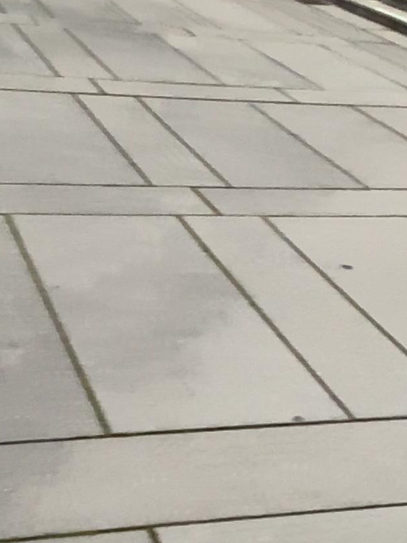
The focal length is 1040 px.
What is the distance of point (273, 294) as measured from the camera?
382 centimetres

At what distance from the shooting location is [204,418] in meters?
2.94

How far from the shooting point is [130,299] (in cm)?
360

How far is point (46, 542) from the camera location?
2335mm

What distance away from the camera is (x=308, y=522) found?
8.39 feet

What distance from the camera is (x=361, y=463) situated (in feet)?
9.33

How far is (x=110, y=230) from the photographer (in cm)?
418

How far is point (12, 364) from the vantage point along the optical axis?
3065mm

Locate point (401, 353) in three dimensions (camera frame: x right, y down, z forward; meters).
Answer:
(0.66, 0.28, 3.51)

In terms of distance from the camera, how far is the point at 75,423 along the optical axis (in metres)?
2.82
